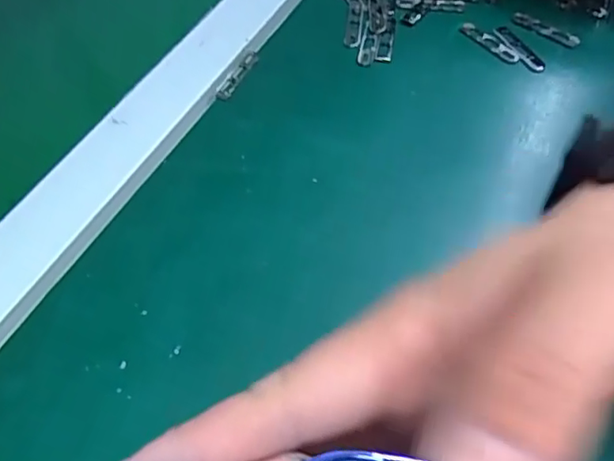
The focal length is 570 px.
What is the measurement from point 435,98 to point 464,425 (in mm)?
244

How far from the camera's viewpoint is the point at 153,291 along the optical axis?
0.246m

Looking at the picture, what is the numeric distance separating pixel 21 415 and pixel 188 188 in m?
0.122

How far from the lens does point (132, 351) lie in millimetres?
229

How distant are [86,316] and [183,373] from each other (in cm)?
5.1

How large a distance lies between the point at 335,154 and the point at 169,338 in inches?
4.86

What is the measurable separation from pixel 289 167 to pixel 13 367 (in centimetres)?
15.0

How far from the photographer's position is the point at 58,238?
0.260 m

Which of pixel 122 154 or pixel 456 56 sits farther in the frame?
pixel 456 56

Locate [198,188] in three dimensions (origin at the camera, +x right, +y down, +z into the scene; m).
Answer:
(-0.053, -0.021, 0.281)

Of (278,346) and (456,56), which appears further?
(456,56)

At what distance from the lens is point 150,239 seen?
0.867 feet

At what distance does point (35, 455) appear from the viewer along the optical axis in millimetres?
207

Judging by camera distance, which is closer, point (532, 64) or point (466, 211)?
point (466, 211)

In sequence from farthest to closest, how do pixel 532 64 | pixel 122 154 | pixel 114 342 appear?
pixel 532 64
pixel 122 154
pixel 114 342

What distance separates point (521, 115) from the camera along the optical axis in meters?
0.301

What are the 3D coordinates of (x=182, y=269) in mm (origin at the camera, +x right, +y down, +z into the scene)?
(-56, 17, 253)

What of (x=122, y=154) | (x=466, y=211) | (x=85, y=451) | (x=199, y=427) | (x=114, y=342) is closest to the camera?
(x=199, y=427)

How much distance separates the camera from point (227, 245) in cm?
26.1

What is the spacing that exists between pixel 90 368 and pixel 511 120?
236mm

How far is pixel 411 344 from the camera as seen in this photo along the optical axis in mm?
132

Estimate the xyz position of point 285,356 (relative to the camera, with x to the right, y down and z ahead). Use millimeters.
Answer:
(-8, 49, 221)

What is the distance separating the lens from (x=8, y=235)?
261 mm
